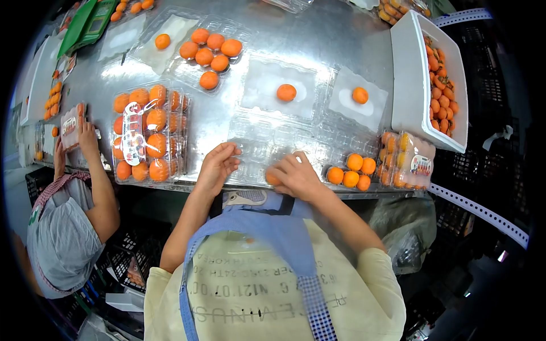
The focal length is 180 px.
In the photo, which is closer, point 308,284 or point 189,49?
point 308,284

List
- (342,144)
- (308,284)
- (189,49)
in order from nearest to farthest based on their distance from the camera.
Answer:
(308,284)
(189,49)
(342,144)

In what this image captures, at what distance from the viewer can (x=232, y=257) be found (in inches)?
8.31

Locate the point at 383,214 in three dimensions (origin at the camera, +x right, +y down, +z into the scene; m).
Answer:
(0.489, 0.198, 0.627)

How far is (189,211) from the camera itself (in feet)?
1.03

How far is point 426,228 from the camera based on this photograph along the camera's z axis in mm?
517

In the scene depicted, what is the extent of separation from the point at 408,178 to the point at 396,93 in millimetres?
302

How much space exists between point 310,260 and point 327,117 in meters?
0.39

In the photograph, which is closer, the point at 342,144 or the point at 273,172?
the point at 273,172

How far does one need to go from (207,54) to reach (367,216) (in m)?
0.84

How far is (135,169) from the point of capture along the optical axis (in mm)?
300

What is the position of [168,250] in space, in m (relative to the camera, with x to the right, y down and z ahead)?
(-0.216, 0.172, 0.295)

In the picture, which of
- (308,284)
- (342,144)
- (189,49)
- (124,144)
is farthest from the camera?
(342,144)

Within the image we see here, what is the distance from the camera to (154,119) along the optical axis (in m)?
0.28

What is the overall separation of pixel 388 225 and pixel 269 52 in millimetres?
765

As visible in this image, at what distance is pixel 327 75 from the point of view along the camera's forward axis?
1.432 feet

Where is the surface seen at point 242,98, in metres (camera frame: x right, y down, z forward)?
(-0.071, -0.182, 0.423)

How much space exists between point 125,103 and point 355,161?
2.016 feet

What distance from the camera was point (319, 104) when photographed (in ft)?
1.48

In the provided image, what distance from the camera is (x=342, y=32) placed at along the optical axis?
411 millimetres

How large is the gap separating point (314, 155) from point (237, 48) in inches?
14.22

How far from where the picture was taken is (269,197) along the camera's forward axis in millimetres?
403

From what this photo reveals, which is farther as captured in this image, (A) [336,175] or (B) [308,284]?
(A) [336,175]
